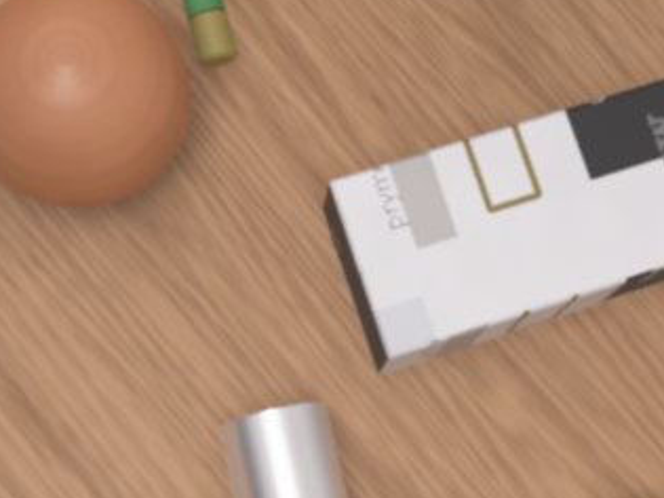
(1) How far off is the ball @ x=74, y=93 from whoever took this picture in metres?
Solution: 0.412 meters
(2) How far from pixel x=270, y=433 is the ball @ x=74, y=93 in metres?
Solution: 0.094 meters
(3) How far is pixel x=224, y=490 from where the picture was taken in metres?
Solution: 0.451 meters
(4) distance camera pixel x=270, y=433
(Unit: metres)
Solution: 0.428 meters
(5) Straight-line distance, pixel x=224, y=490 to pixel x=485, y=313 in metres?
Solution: 0.082 meters
